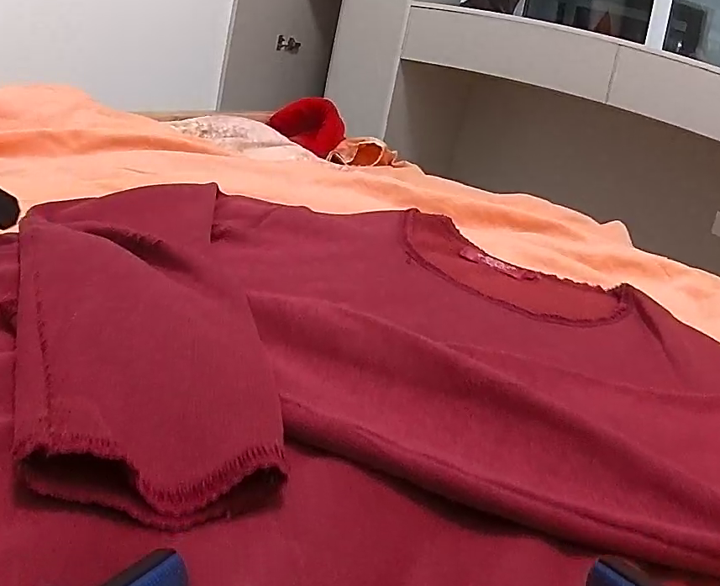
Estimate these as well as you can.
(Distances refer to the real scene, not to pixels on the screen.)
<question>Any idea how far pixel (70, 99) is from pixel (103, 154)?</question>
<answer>25 cm</answer>
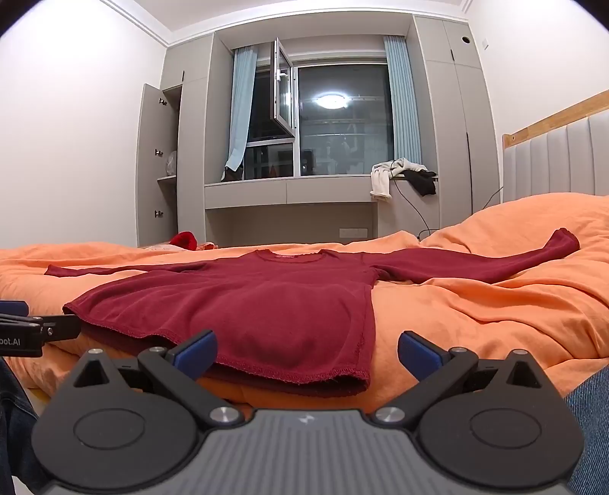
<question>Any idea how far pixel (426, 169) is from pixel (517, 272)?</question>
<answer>182 cm</answer>
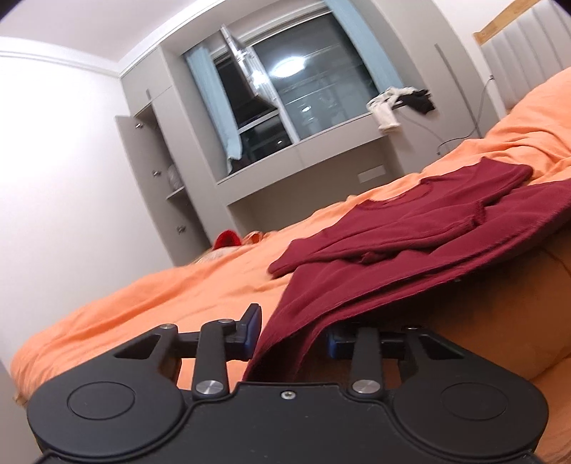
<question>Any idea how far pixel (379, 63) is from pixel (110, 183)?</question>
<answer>248 cm</answer>
